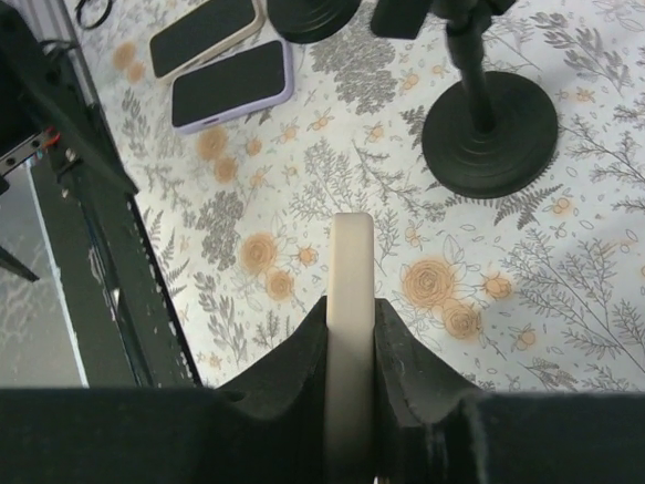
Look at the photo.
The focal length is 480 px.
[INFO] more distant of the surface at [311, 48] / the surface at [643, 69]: the surface at [311, 48]
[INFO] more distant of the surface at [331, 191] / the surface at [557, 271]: the surface at [331, 191]
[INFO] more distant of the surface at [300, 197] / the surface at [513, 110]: the surface at [300, 197]
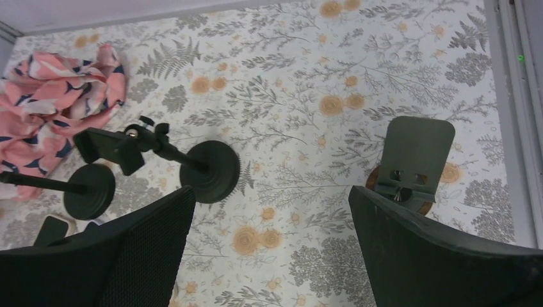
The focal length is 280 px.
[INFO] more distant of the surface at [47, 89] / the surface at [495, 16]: the surface at [47, 89]
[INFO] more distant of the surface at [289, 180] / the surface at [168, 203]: the surface at [289, 180]
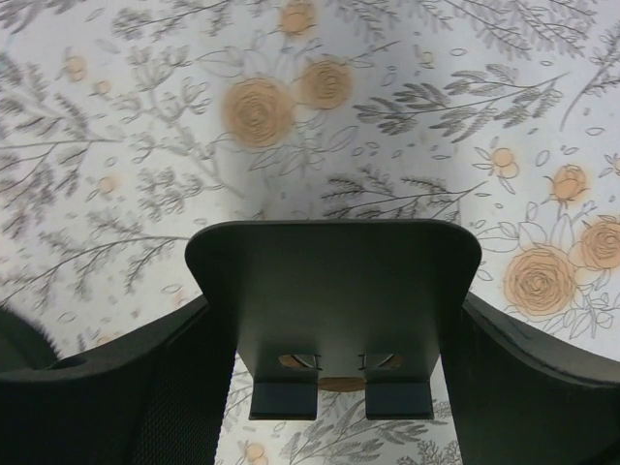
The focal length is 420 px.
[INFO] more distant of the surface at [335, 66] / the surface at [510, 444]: the surface at [335, 66]
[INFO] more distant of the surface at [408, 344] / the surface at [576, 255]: the surface at [576, 255]
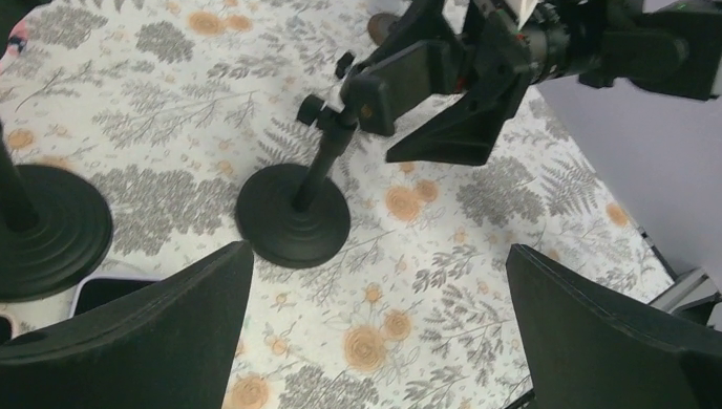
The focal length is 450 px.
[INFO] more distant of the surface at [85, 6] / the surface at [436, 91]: the surface at [85, 6]
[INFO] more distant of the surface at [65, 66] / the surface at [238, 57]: the surface at [238, 57]
